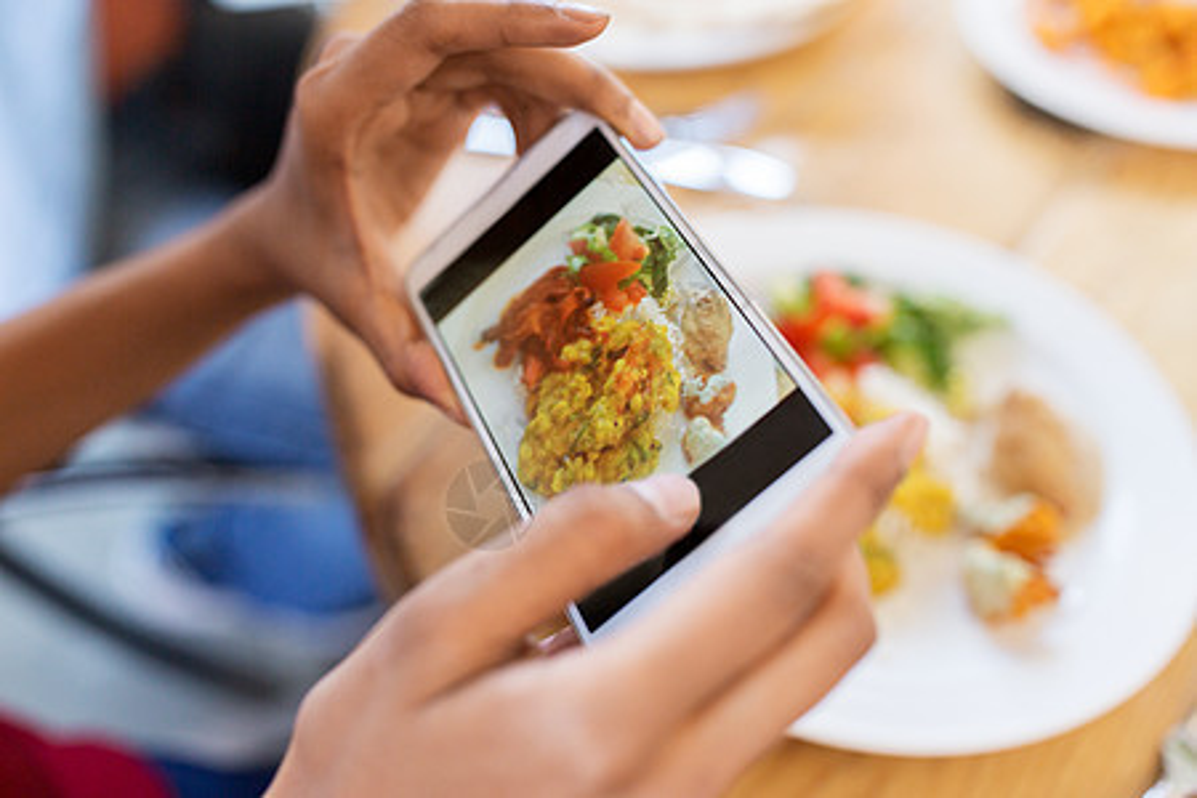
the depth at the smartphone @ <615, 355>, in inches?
Roughly 18.9 inches from the viewpoint.
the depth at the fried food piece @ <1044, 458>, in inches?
Roughly 26.7 inches from the viewpoint.
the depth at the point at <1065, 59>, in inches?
Roughly 33.9 inches from the viewpoint.
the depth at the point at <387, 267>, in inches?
Roughly 23.6 inches from the viewpoint.
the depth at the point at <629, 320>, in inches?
Roughly 18.9 inches from the viewpoint.
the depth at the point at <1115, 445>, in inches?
Roughly 27.1 inches from the viewpoint.
